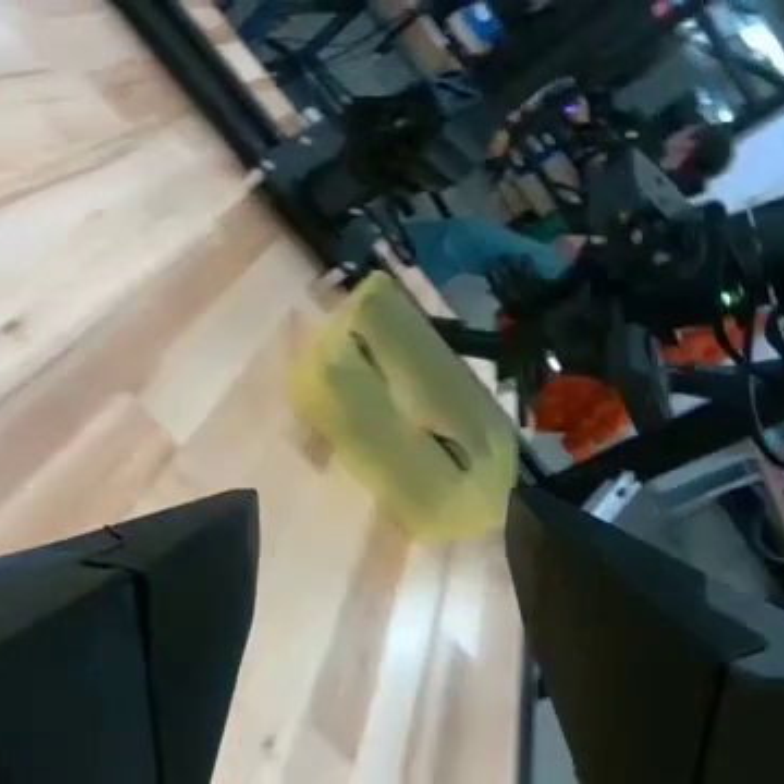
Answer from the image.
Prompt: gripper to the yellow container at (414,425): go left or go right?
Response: right

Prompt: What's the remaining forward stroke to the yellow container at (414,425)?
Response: 352 millimetres

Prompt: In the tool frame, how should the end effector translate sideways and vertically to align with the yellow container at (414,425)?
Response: right: 55 millimetres / down: 127 millimetres

